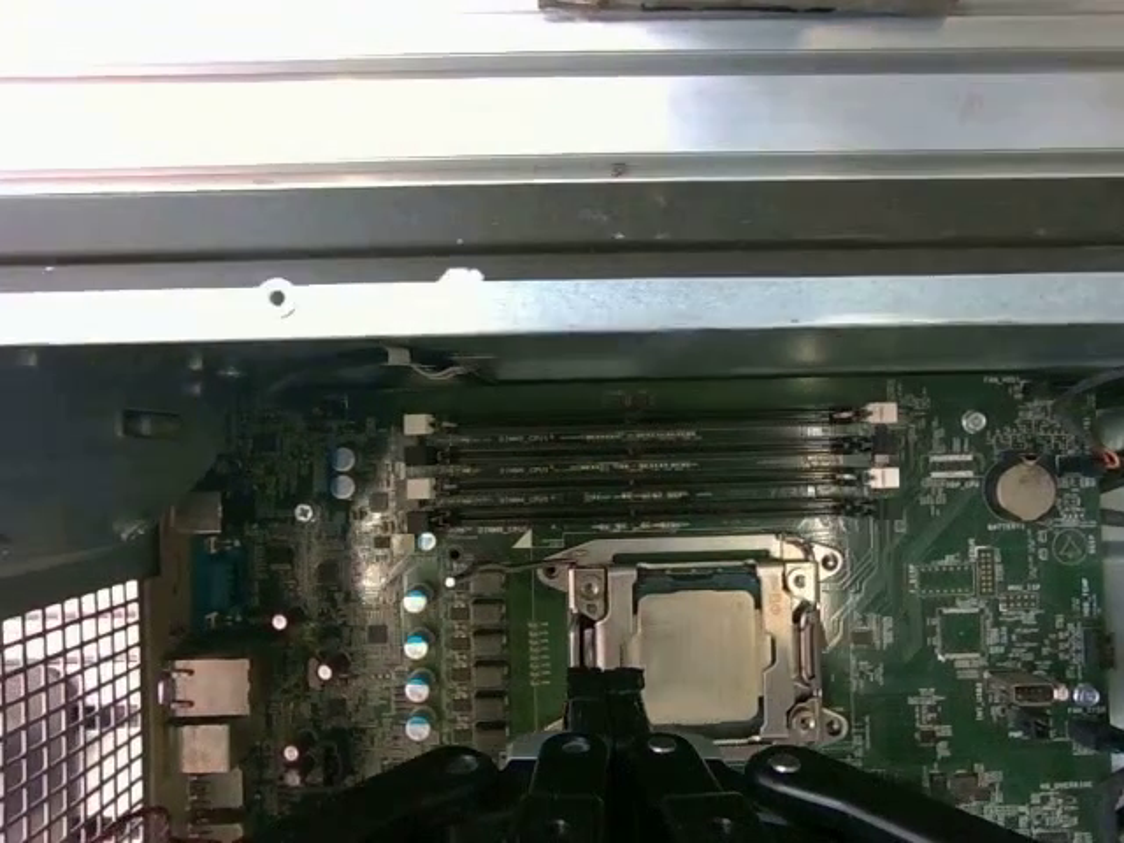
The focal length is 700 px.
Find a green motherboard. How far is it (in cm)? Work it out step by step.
Position in the image: (404, 522)
Opposite edges: (241, 609), (1102, 609)
Size in pixels = 1102 - 241 = 861 px
Actual size ~ 29.2 cm
Distance = focal length * actual size / size in pixels = 700 * 29.2 / 861 = 23.7 cm
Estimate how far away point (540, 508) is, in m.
0.234
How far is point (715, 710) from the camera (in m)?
0.226
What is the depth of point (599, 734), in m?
0.124
